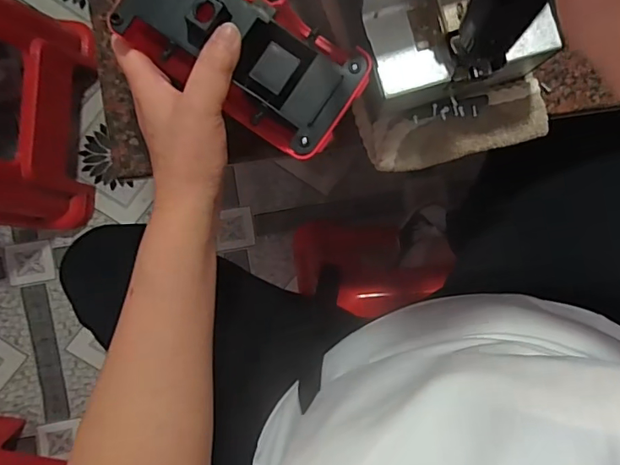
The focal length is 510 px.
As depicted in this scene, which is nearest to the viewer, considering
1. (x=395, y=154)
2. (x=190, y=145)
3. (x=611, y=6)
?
(x=611, y=6)

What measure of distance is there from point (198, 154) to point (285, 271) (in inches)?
31.14

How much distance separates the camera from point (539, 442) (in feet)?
0.61

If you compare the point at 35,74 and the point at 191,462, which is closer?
the point at 191,462

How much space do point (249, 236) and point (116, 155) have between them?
26.81 inches

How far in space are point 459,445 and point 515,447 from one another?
0.070ft

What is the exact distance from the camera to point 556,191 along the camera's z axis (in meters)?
0.45

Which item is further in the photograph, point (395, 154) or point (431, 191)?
point (431, 191)

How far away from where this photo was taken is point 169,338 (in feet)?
1.04

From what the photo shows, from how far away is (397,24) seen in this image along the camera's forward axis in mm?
312

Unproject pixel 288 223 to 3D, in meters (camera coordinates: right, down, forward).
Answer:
(-0.040, -0.021, 1.083)

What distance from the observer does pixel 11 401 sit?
3.738 ft

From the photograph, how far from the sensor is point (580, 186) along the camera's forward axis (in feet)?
1.41

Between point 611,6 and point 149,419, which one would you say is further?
point 149,419

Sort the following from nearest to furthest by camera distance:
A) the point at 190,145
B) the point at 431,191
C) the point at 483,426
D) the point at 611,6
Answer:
the point at 611,6, the point at 483,426, the point at 190,145, the point at 431,191

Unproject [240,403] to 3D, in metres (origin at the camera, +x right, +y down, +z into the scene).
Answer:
(-0.070, 0.178, 0.544)

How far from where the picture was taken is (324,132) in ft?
1.04

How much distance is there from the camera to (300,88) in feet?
1.03

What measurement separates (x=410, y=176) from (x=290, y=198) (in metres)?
0.25

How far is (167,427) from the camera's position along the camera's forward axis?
0.32m

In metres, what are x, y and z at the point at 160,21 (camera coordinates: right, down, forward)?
(-0.089, -0.128, 0.312)

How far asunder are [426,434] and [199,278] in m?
0.18

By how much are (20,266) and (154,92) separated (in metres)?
0.94
